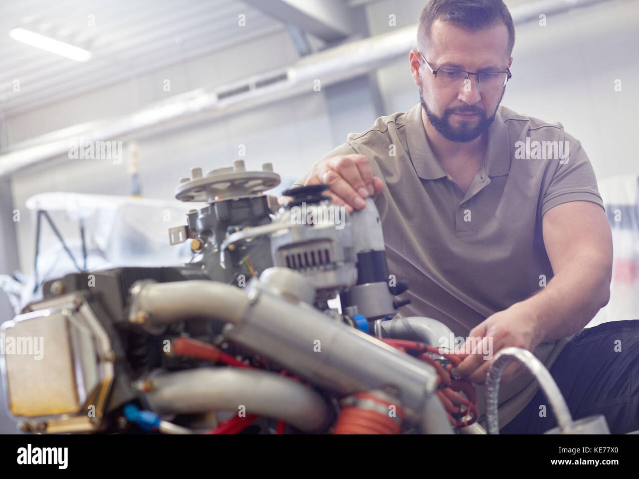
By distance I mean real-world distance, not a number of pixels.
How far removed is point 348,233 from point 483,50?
696 mm

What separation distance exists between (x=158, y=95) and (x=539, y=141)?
5.11 m

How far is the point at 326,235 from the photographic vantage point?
27.9 inches

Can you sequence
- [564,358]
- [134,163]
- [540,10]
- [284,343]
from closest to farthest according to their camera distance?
[284,343]
[564,358]
[540,10]
[134,163]

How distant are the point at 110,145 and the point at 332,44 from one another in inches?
93.5

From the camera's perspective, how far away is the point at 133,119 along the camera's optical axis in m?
4.93

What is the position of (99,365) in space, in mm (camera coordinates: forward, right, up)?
(566, -217, -124)

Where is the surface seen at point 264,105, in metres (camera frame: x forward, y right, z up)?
(5.30, -0.50, 1.24)

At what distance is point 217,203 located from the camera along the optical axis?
814 mm

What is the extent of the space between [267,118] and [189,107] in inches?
32.1

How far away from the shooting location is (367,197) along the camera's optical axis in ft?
2.79

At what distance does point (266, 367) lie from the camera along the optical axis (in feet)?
2.17

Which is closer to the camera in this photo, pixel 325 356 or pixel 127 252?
pixel 325 356

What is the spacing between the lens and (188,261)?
2.95 ft

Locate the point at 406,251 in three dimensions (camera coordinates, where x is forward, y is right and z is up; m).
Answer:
(1.28, 0.19, -0.03)

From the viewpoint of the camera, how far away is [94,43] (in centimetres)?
510

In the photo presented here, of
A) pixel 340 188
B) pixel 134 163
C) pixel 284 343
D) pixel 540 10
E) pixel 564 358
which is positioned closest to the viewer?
pixel 284 343

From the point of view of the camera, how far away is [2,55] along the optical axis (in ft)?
16.5

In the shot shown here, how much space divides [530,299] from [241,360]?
494mm

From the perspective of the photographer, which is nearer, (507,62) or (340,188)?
(340,188)

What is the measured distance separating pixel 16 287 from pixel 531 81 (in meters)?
3.90

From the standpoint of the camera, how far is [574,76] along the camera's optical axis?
4.04 metres
